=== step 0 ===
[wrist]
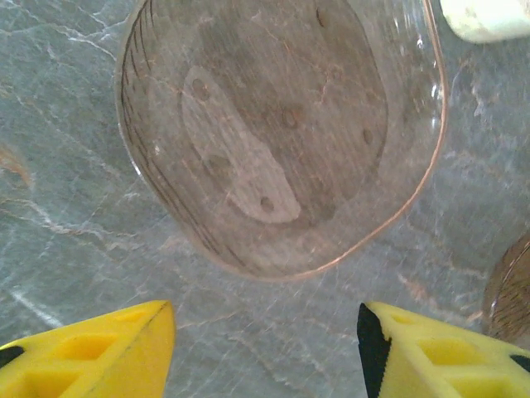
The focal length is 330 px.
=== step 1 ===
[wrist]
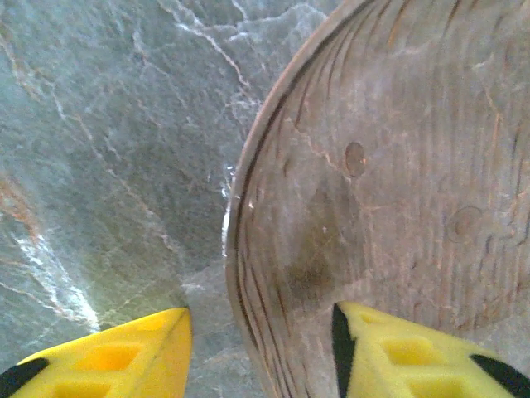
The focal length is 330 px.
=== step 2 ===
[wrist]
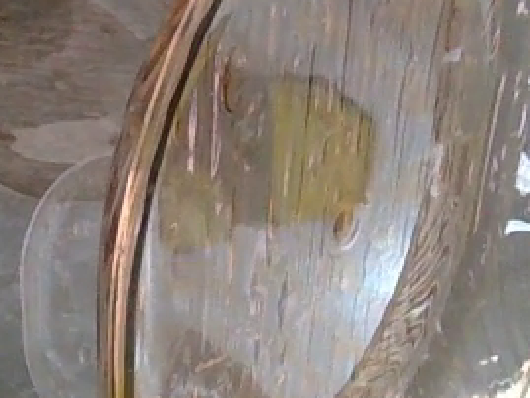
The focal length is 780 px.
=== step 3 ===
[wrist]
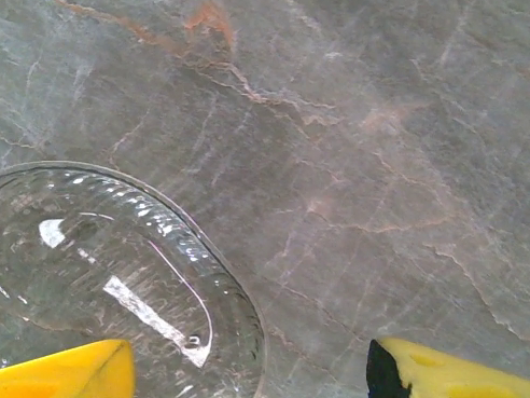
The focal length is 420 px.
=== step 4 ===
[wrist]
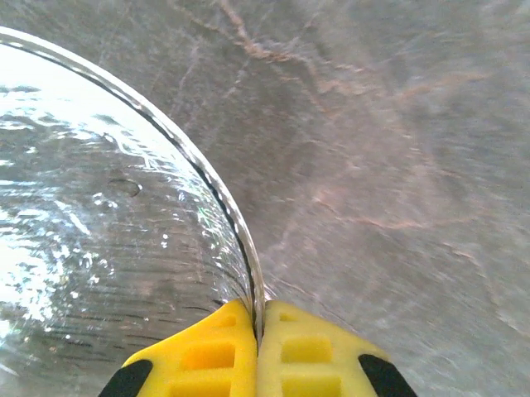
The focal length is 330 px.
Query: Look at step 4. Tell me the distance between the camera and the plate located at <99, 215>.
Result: 10.4 cm.
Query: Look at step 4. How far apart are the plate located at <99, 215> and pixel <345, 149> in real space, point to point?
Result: 8.1 cm.
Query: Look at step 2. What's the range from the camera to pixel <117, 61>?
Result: 43.0 cm.
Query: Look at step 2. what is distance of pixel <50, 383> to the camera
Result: 37.4 cm.
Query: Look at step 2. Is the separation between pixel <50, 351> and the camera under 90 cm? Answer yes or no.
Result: Yes.
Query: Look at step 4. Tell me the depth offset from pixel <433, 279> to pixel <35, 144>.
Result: -3.6 cm.
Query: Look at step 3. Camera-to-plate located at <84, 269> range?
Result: 17.0 cm.
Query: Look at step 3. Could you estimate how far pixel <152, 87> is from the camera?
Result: 15.4 cm.
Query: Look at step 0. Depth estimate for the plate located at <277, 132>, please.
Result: 15.7 cm.
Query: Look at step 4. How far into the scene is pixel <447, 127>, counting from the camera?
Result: 9.9 cm.
